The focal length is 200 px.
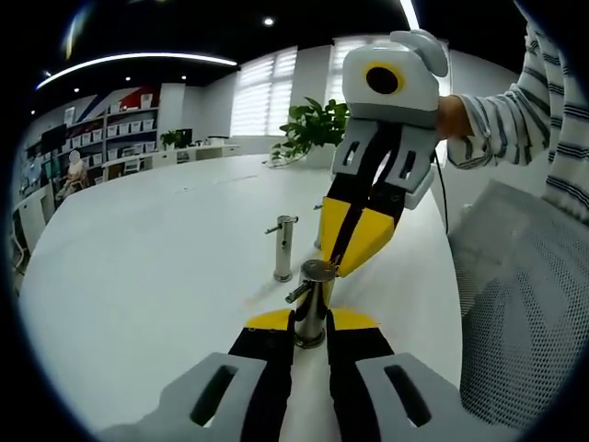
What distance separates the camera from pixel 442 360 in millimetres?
99

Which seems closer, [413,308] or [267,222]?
[413,308]

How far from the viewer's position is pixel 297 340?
4.68 inches

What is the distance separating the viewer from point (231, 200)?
0.380 meters

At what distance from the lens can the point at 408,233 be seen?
0.322 metres

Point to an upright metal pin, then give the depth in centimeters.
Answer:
(314, 286), 9.9 centimeters

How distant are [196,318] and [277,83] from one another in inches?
147.76

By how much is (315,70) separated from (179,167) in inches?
105.67

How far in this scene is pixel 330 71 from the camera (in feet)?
7.178

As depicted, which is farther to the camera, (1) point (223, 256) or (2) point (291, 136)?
(2) point (291, 136)

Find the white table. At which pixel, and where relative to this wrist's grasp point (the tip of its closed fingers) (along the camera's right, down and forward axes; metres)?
(166, 277), offset (-0.148, -0.005, 0.041)

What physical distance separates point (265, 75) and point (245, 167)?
11.049 feet

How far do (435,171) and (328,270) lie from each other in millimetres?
2451

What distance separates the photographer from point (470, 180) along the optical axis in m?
1.667

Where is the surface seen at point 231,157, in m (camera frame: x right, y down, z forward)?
(-0.470, -0.420, 1.103)

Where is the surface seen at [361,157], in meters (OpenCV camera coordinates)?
(0.041, -0.050, 0.136)

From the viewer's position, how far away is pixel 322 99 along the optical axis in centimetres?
239.9

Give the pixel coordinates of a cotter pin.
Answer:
[296,293]

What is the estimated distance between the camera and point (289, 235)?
0.166 m

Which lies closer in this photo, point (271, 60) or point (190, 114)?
point (271, 60)
